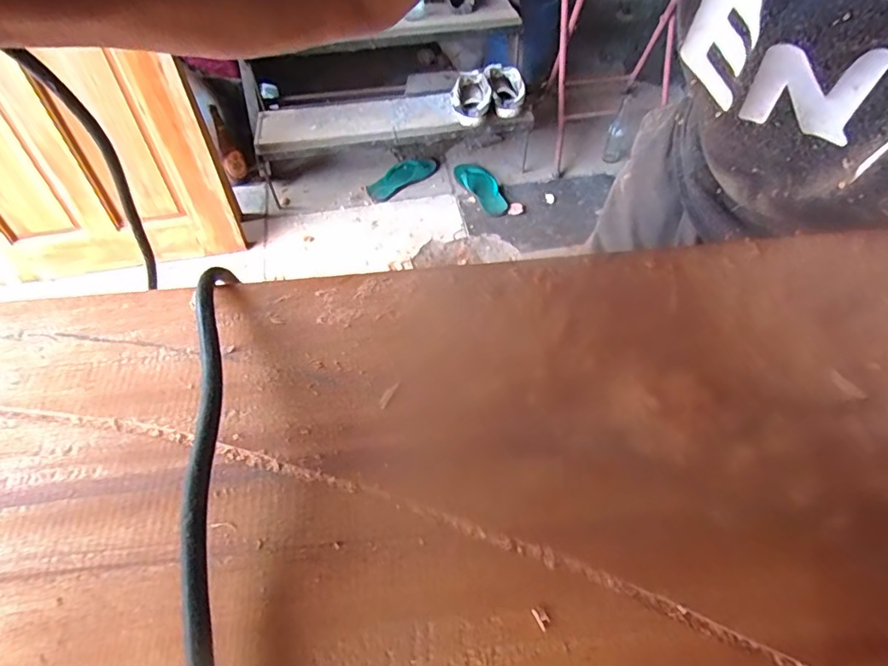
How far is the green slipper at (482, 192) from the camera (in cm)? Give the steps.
Edges: (459, 164), (505, 214)
Actual size across the view: about 22.4 cm
Apparent size = sqrt((505 - 459)^2 + (214 - 164)^2) = 68 px
Focal length: about 510 px
Distance from the camera = focal length * actual size / apparent size = 510 * 22.4 / 68 = 168.0 cm
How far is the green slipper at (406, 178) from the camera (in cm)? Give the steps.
Edges: (368, 195), (434, 159)
Actual size across the view: about 25.6 cm
Apparent size = sqrt((434 - 368)^2 + (195 - 159)^2) = 75 px
Distance from the camera = focal length * actual size / apparent size = 510 * 25.6 / 75 = 174.1 cm
